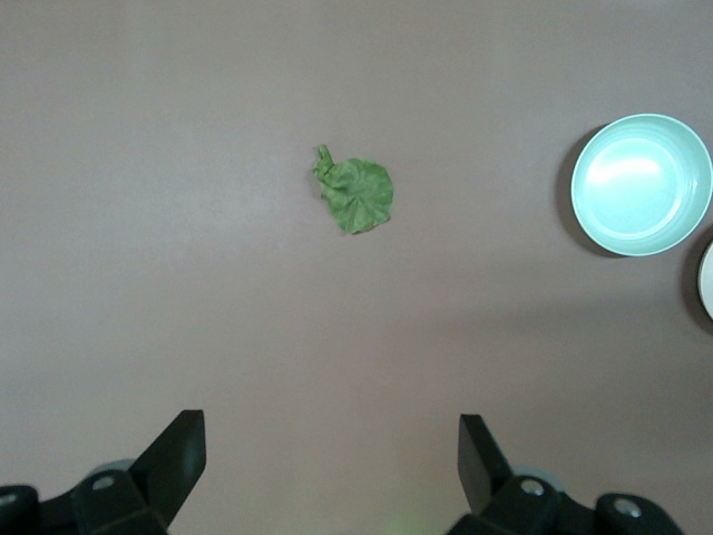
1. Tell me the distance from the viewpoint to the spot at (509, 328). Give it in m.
The spot at (509, 328) sits about 0.663 meters away.
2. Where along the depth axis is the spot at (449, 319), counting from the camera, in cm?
Roughly 66.3 centimeters from the viewpoint.
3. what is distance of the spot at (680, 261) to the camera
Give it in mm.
The camera is 645 millimeters from the spot at (680, 261).
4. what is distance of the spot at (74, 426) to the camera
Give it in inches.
Approximately 27.5 inches.
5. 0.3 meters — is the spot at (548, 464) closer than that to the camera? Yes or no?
no
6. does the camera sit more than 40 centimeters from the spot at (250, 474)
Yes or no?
yes
